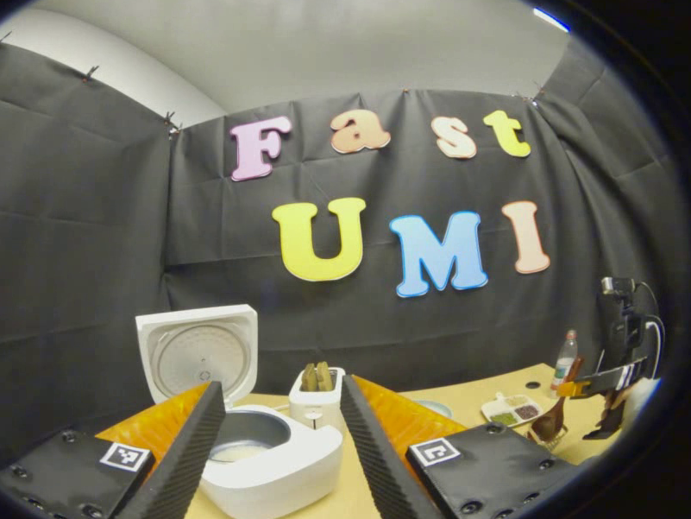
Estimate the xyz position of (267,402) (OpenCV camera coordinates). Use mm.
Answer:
(-254, 603, 861)

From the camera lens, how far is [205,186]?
1099 mm

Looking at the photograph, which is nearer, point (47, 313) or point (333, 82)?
point (47, 313)

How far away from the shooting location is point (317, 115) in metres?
1.109

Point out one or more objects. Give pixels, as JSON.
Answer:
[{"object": "open rice cooker", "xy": [274, 457]}]

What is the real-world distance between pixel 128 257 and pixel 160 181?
497 millimetres

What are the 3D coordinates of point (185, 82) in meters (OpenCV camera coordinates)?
(-1.782, -2.546, 2.302)

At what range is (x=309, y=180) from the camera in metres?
1.056

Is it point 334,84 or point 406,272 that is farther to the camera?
point 334,84

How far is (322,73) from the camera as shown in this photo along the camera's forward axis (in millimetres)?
2495

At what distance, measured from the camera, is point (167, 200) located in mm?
1118

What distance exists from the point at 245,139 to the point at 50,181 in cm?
88.9

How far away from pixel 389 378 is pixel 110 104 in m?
1.765

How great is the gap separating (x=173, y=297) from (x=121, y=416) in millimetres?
647

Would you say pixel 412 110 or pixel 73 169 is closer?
pixel 73 169

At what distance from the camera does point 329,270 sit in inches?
38.61

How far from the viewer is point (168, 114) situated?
118.2 cm

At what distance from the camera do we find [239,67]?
234.2cm
